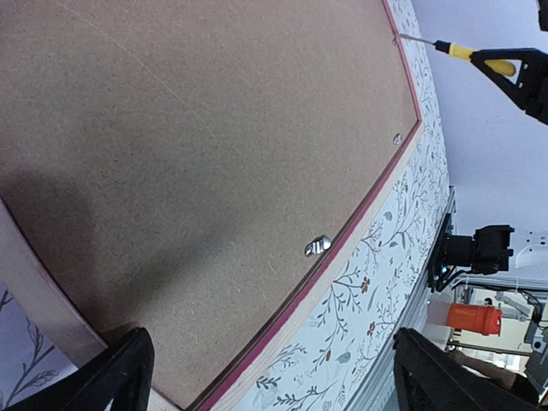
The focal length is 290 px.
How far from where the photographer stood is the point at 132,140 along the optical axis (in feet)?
0.318

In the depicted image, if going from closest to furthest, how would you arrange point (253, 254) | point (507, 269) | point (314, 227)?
1. point (253, 254)
2. point (314, 227)
3. point (507, 269)

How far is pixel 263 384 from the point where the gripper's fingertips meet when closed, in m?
0.098

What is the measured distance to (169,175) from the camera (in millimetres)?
109

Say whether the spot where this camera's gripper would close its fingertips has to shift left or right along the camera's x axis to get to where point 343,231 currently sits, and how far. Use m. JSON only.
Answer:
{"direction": "right", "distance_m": 0.051}

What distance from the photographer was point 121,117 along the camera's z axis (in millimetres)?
93

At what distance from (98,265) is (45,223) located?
24mm

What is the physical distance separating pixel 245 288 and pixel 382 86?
23.6 cm

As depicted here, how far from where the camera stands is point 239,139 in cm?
13.4

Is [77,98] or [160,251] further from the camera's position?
[160,251]

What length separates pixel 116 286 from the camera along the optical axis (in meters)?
0.092

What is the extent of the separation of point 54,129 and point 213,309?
9.9cm

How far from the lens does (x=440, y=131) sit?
0.542 metres

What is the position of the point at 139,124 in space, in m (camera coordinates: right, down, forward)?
(-0.049, -0.029, 0.099)

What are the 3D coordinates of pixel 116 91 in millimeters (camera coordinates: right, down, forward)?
(-56, -40, 91)

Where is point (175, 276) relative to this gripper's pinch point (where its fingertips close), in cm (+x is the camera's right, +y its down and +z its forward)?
(-3.9, -2.2, 1.7)

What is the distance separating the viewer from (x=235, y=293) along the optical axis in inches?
5.27

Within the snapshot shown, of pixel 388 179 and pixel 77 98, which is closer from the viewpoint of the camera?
pixel 77 98

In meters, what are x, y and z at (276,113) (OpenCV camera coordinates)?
(0.003, -0.047, 0.151)

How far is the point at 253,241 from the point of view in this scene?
0.142 m

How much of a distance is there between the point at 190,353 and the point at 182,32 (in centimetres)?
14.1

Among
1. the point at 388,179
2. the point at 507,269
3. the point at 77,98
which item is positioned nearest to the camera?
the point at 77,98

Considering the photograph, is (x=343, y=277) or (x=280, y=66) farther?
(x=343, y=277)

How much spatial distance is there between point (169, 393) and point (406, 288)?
34.9 cm

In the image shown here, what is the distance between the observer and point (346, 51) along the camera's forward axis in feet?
0.685

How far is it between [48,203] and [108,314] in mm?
45

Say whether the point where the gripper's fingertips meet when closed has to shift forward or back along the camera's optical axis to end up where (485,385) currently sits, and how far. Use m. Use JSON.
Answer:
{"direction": "back", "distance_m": 0.044}
